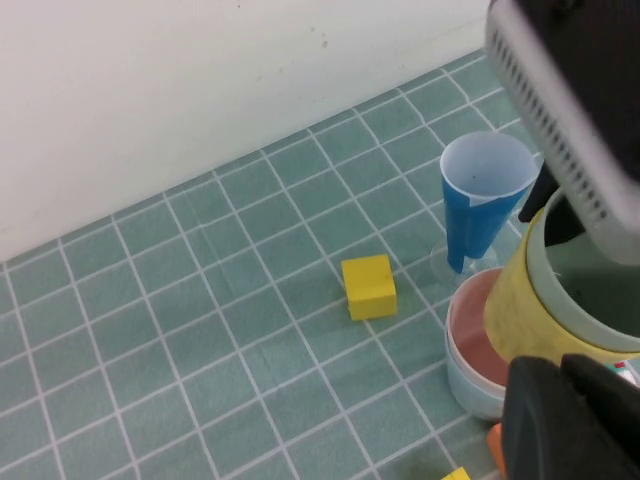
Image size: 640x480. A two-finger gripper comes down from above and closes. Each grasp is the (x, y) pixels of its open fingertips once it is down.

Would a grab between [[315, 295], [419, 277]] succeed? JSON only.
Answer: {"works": false, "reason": "blocked"}

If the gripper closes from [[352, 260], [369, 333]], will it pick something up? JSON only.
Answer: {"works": true}

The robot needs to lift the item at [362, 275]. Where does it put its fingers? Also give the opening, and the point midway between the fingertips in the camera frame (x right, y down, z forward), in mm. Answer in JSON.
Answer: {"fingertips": [[359, 256], [376, 336]], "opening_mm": 72, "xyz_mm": [36, 38, 479]}

